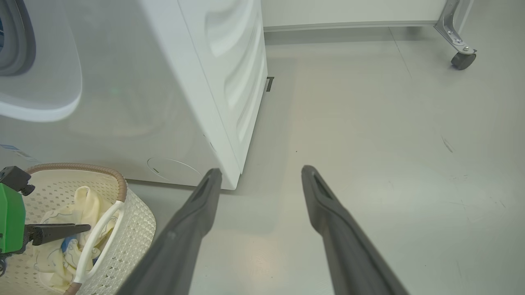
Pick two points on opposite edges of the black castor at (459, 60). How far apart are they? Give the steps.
Actual span ~ 5.8 cm
Edge pixels: (451, 60), (472, 62)
Span in pixels = sqrt((472 - 451)**2 + (62 - 60)**2) = 21 px
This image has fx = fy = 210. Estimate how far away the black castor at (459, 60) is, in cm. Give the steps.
Distance = focal length * actual span / span in pixels = 210 * 5.8 / 21 = 58.0 cm
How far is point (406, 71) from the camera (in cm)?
62.3
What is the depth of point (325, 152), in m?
0.479
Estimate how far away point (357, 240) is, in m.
0.069
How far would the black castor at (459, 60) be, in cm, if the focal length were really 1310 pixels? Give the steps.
Distance = focal length * actual span / span in pixels = 1310 * 5.8 / 21 = 361.8 cm
